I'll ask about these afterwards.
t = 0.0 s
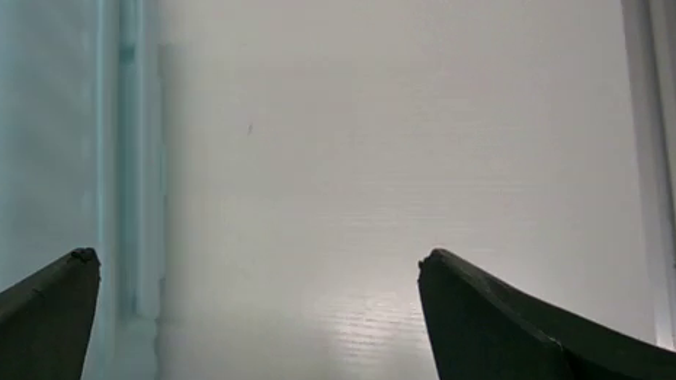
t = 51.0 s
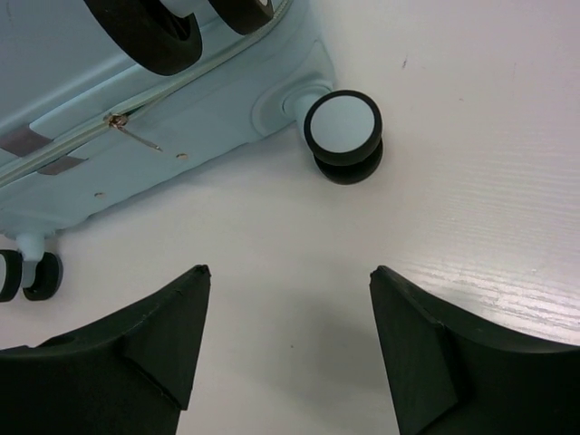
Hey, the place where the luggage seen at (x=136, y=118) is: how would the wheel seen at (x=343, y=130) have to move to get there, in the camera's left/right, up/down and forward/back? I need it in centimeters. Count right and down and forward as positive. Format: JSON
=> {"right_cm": -13.1, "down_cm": -0.4, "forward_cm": -1.6}
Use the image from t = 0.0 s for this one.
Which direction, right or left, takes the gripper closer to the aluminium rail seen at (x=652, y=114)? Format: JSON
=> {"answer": "right"}
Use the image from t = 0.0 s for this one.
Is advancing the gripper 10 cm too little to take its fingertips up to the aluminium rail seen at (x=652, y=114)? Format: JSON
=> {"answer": true}
